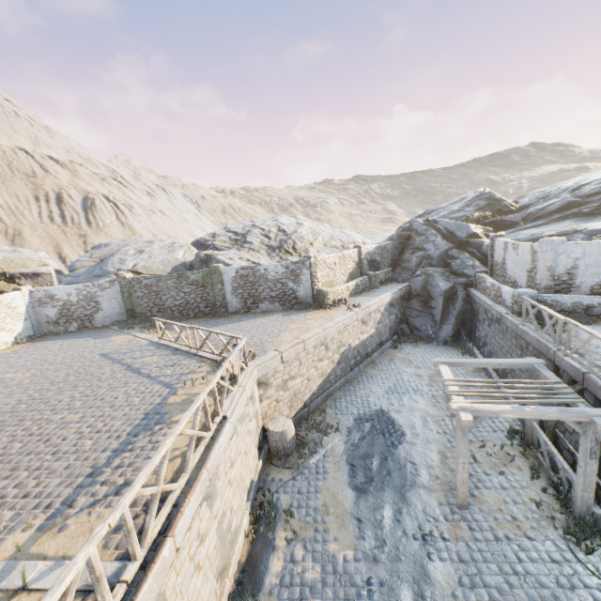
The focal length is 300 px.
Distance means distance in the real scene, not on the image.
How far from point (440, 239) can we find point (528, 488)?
1683 centimetres

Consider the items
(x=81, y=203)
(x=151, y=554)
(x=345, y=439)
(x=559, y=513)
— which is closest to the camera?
(x=151, y=554)

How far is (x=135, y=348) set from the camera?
1459 cm

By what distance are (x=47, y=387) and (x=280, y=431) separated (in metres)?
8.88

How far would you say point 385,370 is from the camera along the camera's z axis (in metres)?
16.6

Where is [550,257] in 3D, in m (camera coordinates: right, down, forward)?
(10.27, -1.75, 12.33)

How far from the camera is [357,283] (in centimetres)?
2125

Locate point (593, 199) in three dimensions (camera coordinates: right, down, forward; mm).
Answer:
(21248, -7333, 21828)

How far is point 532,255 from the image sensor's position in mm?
13375

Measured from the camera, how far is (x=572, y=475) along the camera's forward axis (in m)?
7.83

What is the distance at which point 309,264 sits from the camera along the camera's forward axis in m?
18.3

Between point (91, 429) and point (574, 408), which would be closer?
point (574, 408)

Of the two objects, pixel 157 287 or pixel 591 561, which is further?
pixel 157 287

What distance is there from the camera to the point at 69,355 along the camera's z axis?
14.7 m

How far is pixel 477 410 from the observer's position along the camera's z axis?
296 inches

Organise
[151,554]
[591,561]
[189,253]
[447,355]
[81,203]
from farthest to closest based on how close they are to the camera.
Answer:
[81,203], [189,253], [447,355], [591,561], [151,554]

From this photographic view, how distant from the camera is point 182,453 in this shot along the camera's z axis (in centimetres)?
682

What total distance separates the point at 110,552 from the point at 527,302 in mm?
14037

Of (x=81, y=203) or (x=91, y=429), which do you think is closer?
(x=91, y=429)

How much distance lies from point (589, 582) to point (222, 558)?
7.92m

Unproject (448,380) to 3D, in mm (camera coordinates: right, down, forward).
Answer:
(4464, 2423, 9070)

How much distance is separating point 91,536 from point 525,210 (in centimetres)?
3333

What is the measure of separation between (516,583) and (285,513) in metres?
5.49
